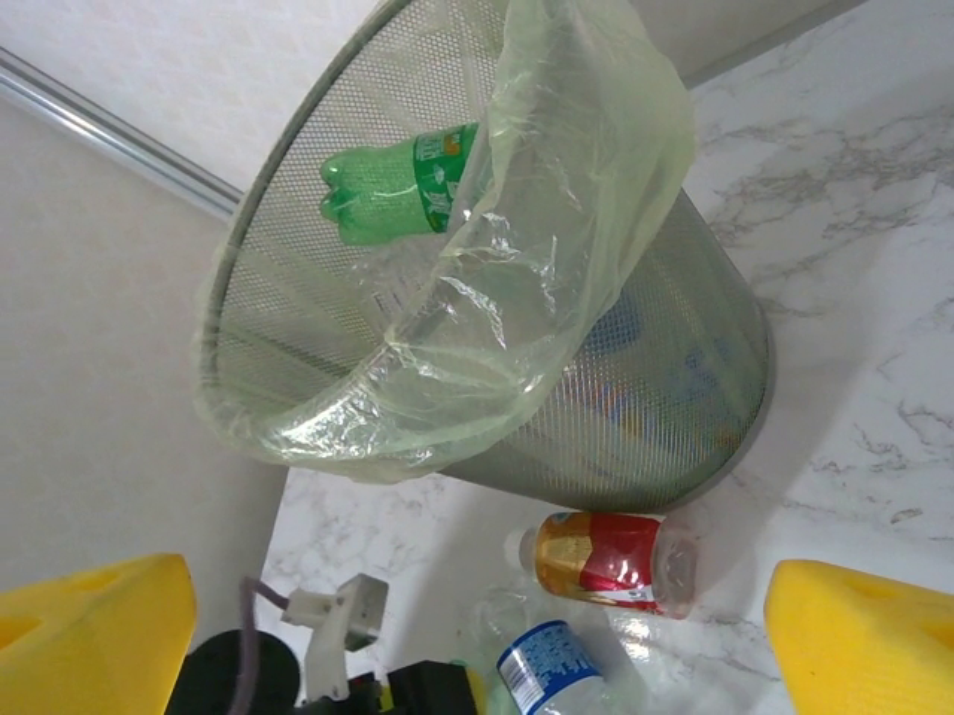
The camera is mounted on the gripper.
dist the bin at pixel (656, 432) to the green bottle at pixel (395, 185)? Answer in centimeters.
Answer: The distance is about 20.7 centimeters.
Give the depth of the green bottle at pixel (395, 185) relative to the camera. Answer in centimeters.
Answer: I'd say 34.9 centimeters.
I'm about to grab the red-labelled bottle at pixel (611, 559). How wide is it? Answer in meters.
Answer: Somewhere near 0.055 meters.
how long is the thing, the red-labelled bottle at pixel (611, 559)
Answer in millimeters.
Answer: Roughly 119 millimeters at its longest.
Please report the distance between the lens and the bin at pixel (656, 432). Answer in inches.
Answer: It's roughly 12.4 inches from the lens.
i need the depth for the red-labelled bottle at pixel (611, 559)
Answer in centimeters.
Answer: Looks like 35.3 centimeters.
